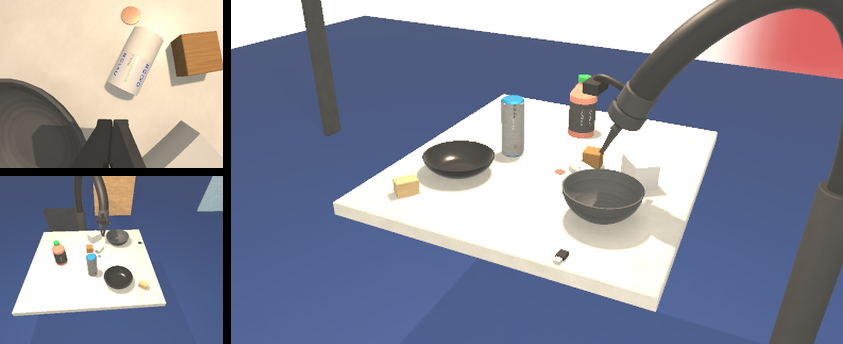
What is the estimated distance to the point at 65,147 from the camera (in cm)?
19.8

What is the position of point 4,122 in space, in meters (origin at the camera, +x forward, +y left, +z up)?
(0.197, 0.132, -0.047)

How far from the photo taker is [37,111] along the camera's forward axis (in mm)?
199

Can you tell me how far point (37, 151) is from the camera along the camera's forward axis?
0.202 m

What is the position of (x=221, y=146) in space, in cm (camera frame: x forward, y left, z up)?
(19.3, -13.4, -7.9)

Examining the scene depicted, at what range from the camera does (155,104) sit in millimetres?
197

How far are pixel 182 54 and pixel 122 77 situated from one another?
60 millimetres

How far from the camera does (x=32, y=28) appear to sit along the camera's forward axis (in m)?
0.204

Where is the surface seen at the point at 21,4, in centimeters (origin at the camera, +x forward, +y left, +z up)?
(20.4, 11.9, 9.9)

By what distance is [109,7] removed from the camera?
0.197 metres

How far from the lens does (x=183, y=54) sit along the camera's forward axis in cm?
15.9

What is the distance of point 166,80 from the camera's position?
19.5 centimetres

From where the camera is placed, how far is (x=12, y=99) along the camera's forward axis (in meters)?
0.186
